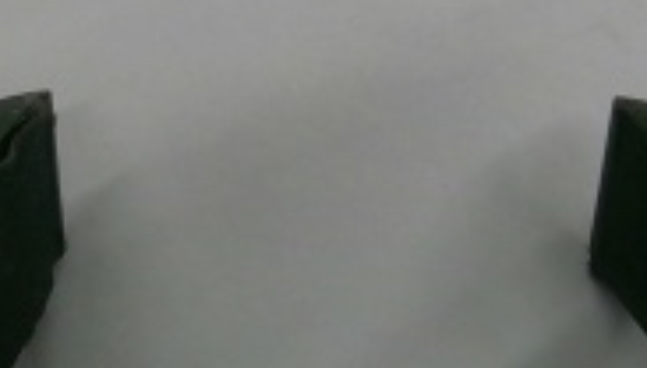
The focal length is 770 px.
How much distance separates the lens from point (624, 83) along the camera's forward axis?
0.176 metres

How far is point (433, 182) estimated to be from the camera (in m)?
0.155

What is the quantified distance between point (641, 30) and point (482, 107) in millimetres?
50

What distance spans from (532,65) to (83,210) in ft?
0.335

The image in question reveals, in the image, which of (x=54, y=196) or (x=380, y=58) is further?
(x=380, y=58)

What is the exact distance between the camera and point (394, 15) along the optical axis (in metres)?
0.172

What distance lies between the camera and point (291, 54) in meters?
0.162

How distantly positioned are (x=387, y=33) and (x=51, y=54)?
0.072m

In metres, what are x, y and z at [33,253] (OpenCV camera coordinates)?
(-0.040, 0.009, 0.104)

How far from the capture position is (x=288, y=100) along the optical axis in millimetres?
157

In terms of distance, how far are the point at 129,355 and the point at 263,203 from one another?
0.044 m

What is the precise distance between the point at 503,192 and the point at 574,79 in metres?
0.035

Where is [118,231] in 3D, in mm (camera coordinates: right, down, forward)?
(-34, 8, 126)

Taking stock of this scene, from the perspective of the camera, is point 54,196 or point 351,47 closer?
point 54,196

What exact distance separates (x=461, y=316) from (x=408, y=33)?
6.3 centimetres

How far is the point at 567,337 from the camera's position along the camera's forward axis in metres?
0.143

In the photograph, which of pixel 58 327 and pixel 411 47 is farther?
pixel 411 47

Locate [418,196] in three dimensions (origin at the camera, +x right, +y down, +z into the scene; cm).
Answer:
(1.8, 0.2, 15.3)

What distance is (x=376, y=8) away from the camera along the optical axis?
17.2 cm

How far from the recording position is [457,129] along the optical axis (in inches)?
6.38

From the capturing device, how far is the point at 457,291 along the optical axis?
0.147m
